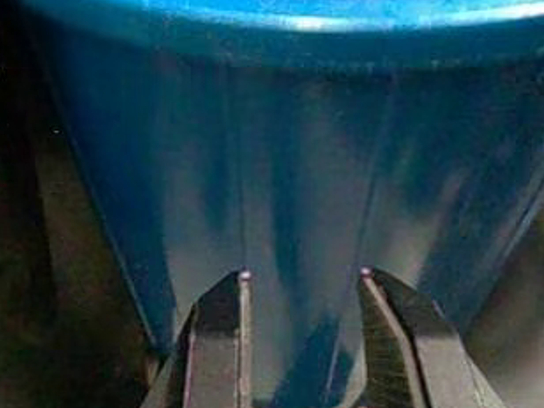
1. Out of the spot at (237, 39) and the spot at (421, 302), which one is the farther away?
The spot at (237, 39)
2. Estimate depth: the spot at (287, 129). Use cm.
18.9 centimetres
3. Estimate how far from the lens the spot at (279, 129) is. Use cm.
18.9 centimetres
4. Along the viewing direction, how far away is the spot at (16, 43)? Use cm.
20.0 centimetres
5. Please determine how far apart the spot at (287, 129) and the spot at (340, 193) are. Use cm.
3.1 centimetres
